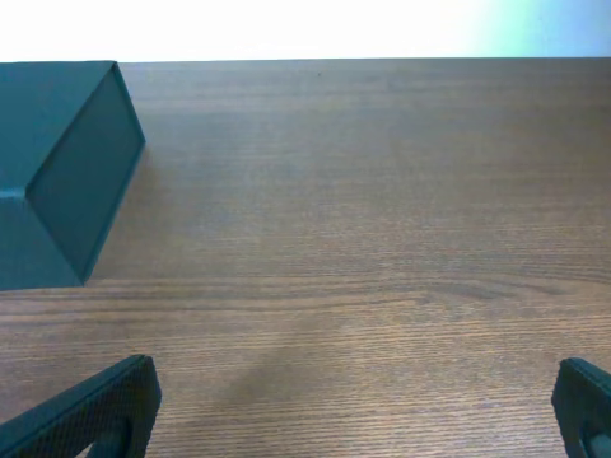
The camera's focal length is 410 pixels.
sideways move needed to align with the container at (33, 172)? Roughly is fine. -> 0.19 metres left
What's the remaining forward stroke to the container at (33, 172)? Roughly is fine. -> ~0.16 metres
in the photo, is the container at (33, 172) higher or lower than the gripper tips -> higher
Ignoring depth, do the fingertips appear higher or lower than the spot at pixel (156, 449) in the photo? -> higher
